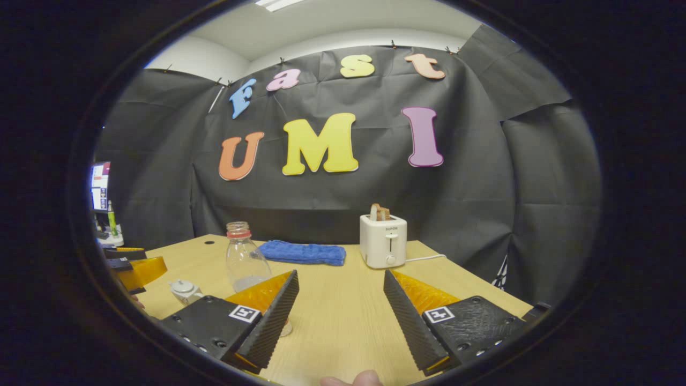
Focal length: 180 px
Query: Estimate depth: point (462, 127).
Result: Point (462, 127) has a depth from the camera of 60.1 centimetres.
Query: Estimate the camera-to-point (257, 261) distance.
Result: In camera coordinates, point (257, 261) has a depth of 18.6 centimetres.
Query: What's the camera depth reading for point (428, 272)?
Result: Point (428, 272) lies at roughly 42.9 centimetres from the camera.
